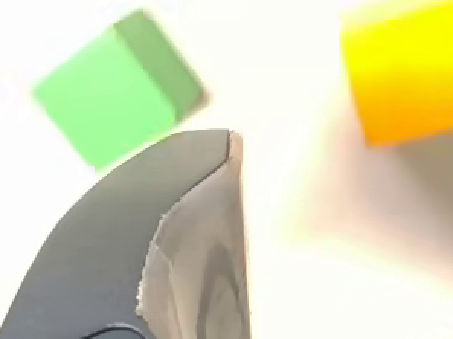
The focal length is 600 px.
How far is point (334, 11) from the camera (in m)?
0.218
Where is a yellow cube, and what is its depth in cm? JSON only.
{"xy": [412, 54], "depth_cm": 18.1}
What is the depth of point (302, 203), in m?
0.255
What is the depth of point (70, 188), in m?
0.268
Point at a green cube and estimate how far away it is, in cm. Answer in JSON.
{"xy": [127, 87], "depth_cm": 19.9}
